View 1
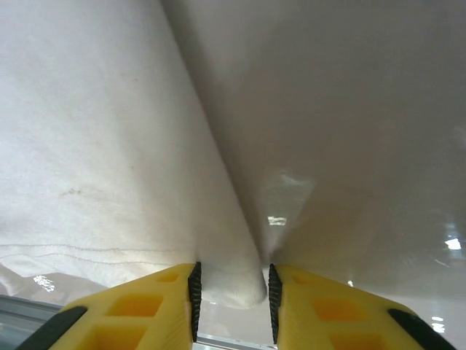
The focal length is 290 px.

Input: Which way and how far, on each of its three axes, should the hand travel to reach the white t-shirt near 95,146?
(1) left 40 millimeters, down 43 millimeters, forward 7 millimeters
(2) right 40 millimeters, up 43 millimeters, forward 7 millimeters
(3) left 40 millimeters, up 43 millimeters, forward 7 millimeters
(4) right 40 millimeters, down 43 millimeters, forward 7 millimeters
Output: (3) left 40 millimeters, up 43 millimeters, forward 7 millimeters
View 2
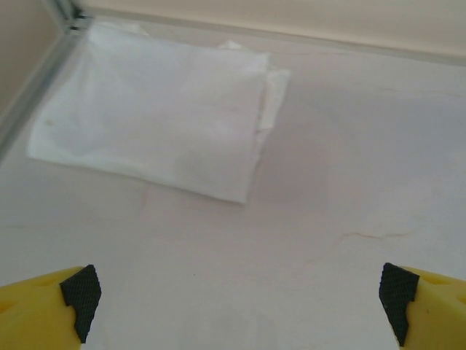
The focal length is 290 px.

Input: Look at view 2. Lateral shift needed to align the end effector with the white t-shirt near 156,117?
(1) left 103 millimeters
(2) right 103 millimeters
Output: (1) left 103 millimeters
